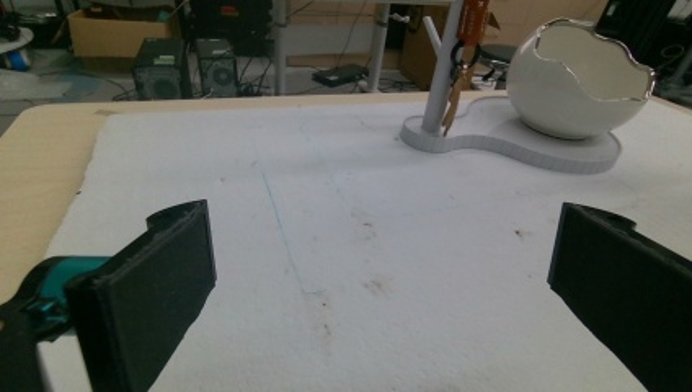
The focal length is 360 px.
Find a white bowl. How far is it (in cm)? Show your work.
Position in the image: (580, 85)
Edge pixels: (525, 40), (621, 125)
Apparent span = √((621 - 525)² + (125 - 40)²) = 128 px
Actual span ≈ 12.7 cm
Distance from the camera = focal length × actual span / apparent span = 360 × 12.7 / 128 = 35.7 cm
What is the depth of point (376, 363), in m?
0.173
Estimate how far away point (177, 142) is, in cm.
31.8
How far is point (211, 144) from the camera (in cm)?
32.3
